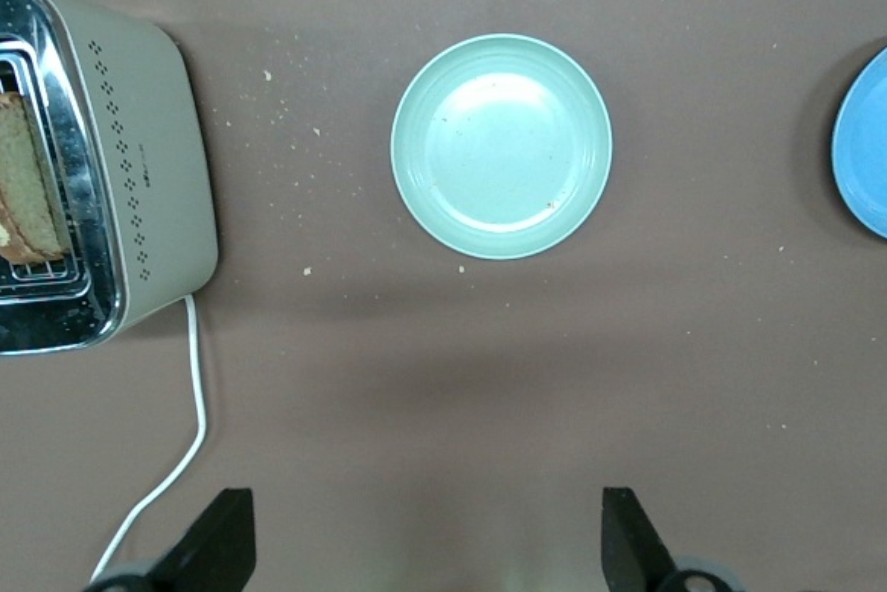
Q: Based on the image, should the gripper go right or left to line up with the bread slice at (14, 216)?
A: left
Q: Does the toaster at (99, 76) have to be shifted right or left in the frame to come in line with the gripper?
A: right
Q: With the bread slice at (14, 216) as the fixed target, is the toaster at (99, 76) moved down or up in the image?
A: down
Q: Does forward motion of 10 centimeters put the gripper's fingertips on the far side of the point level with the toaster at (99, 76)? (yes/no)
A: no
